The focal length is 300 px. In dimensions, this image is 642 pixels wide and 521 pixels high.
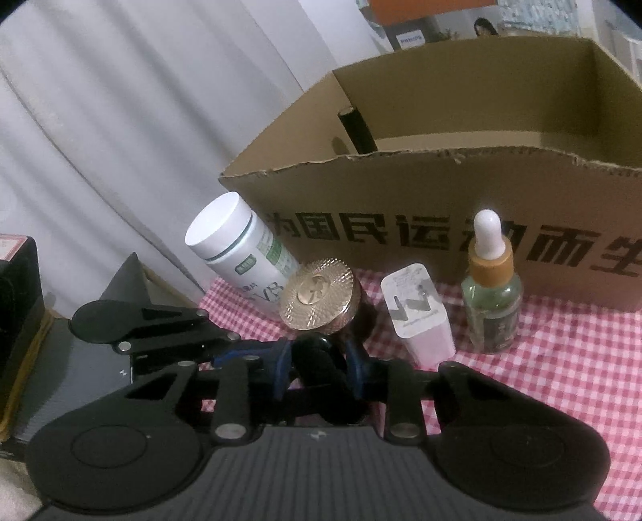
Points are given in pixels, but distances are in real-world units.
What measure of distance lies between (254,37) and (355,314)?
136.2 centimetres

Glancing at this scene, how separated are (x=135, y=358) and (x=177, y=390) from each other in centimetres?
7.8

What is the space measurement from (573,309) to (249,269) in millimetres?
215

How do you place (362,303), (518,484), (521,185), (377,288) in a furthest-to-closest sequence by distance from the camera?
(377,288)
(362,303)
(521,185)
(518,484)

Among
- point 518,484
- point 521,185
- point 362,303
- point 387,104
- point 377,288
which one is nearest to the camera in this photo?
point 518,484

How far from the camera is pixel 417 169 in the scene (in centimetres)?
12.5

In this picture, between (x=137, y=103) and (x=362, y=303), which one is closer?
(x=362, y=303)

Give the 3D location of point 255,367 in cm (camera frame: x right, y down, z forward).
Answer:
(-2.1, 3.0, 9.3)

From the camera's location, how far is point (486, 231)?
0.318ft

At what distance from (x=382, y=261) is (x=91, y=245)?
3.264ft

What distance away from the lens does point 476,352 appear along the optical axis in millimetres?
157

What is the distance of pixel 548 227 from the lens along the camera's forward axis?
10.9 centimetres

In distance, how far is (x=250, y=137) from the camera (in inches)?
44.77

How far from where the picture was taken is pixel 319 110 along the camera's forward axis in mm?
289

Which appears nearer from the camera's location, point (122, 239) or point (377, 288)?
point (377, 288)

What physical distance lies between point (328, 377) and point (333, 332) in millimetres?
53

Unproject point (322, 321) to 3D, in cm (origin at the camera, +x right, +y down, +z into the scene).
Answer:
(0.2, 2.8, 17.6)

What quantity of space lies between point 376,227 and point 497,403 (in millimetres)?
134

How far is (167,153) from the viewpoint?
92.9 centimetres

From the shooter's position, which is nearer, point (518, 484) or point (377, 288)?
point (518, 484)

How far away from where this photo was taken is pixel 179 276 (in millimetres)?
1023

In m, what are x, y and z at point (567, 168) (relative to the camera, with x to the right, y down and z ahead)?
(0.095, -0.041, 0.080)

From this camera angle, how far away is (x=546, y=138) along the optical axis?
217mm
